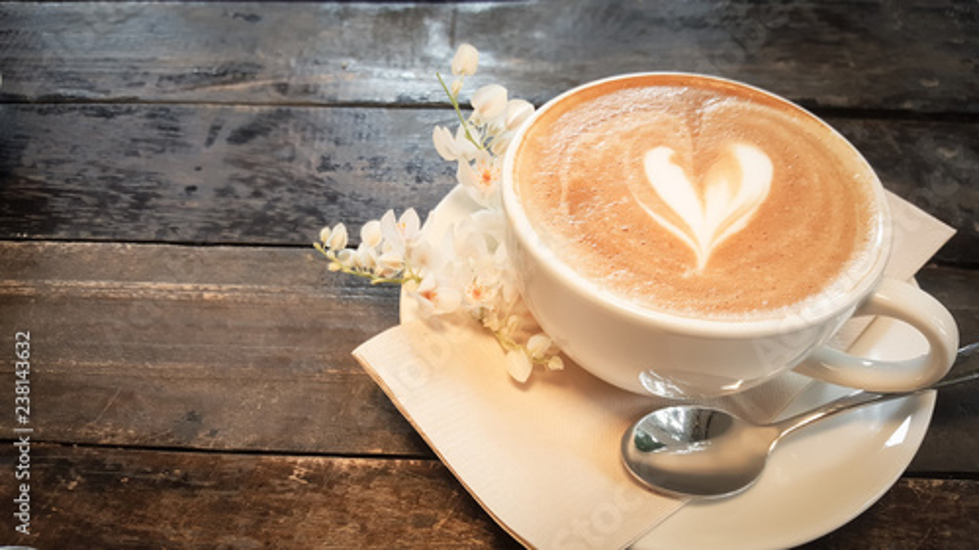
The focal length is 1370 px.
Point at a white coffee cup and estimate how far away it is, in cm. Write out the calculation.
Location: (717, 341)
Edge pixels: (521, 286), (952, 357)
Size in pixels = √((952 - 521)² + (357 - 286)²) = 437 px
True size ≈ 11.8 cm
Depth = focal length × true size / size in pixels = 1370 × 11.8 / 437 = 37.0 cm
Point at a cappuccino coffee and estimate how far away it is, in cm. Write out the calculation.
Location: (699, 196)
Edge pixels: (515, 157), (880, 235)
Size in pixels = √((880 - 515)² + (235 - 157)²) = 373 px
True size ≈ 10.7 cm
Depth = focal length × true size / size in pixels = 1370 × 10.7 / 373 = 39.3 cm
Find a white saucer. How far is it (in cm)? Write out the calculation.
Location: (797, 462)
Edge pixels: (402, 318), (891, 482)
Size in pixels = √((891 - 402)² + (482 - 318)²) = 516 px
True size ≈ 14.3 cm
Depth = focal length × true size / size in pixels = 1370 × 14.3 / 516 = 38.0 cm
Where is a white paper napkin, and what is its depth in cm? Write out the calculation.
Location: (560, 419)
Edge pixels: (437, 449), (948, 237)
Size in pixels = √((948 - 437)² + (449 - 237)²) = 553 px
True size ≈ 15.7 cm
Depth = focal length × true size / size in pixels = 1370 × 15.7 / 553 = 38.9 cm
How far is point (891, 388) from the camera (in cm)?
38.7
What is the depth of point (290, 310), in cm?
44.8
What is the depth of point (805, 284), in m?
0.369
